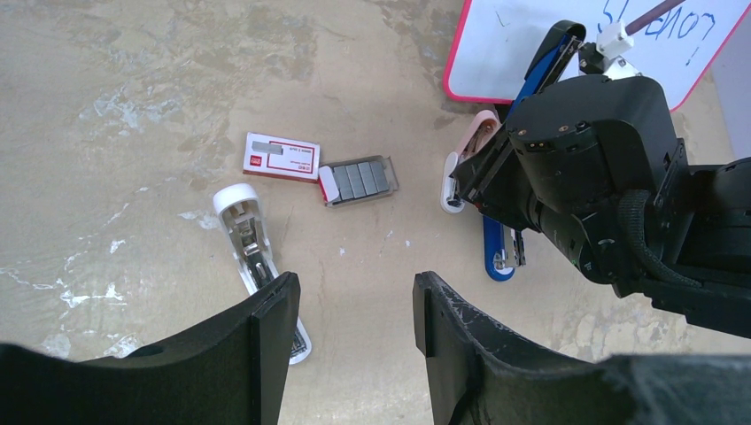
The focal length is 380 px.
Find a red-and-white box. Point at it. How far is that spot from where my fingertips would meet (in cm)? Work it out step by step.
Where the fingertips would meet: at (361, 280), depth ≈ 14.8 cm
Red-and-white box: at (282, 158), depth ≈ 35.6 cm
Ahead = object depth − fingertip depth = 35.6 − 14.8 = 20.8 cm
Right of the fingertips ≈ -8.4 cm
Down from the fingertips ≈ -7.8 cm
Distance = √(ahead² + right² + down²) = √(20.8² + (-8.4)² + (-7.8)²) = 23.7 cm
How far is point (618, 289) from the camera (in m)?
0.223
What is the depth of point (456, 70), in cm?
39.5
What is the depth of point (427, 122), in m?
0.439
